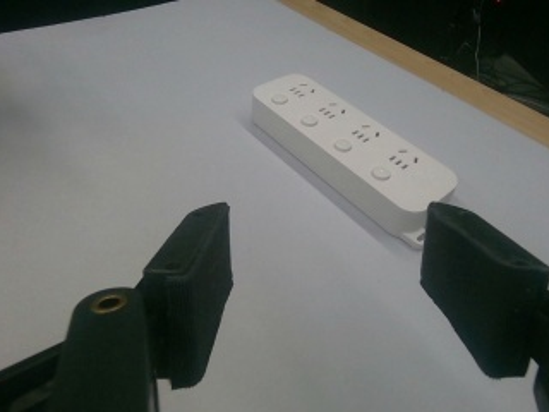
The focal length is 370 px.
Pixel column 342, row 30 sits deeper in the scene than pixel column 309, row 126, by 10.1 inches.
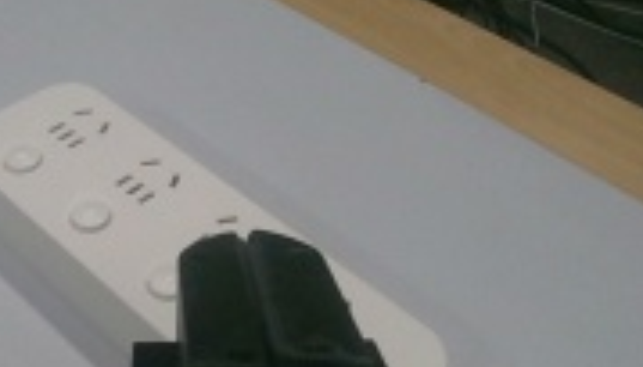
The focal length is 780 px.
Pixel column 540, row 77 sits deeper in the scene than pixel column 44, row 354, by 8.4 inches.
